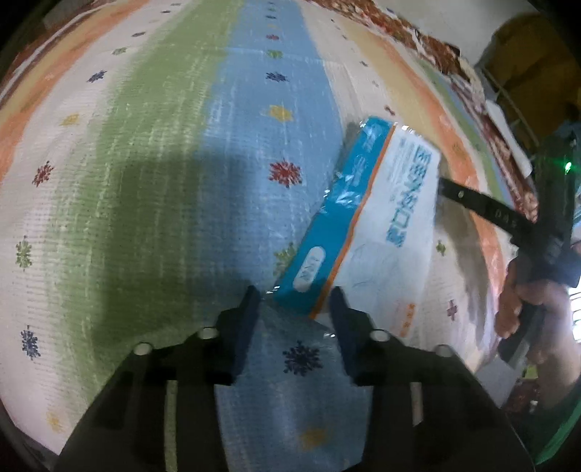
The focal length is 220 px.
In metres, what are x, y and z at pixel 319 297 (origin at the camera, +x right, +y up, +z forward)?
(0.015, -0.034, 0.127)

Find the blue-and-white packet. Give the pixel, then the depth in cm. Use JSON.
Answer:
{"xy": [367, 225], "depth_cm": 15.2}

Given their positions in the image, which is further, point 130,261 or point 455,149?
point 455,149

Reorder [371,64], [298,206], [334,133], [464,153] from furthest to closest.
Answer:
[464,153]
[371,64]
[334,133]
[298,206]

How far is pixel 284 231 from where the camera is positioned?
0.133 metres

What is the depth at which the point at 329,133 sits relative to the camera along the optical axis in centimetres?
17.2

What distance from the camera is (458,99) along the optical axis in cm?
48.7

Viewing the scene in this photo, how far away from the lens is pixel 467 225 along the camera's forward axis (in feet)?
0.727

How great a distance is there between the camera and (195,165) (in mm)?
125

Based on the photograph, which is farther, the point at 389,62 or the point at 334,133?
the point at 389,62

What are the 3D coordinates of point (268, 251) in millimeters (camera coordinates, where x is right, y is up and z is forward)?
(-14, -6, 126)

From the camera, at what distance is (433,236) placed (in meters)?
0.179

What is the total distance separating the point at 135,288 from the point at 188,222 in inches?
1.88

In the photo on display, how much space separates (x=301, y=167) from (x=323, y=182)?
0.019 m

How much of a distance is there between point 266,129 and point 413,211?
0.435ft

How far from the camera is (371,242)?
150 millimetres

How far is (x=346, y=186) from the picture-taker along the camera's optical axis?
155mm

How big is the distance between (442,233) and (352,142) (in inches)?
4.97
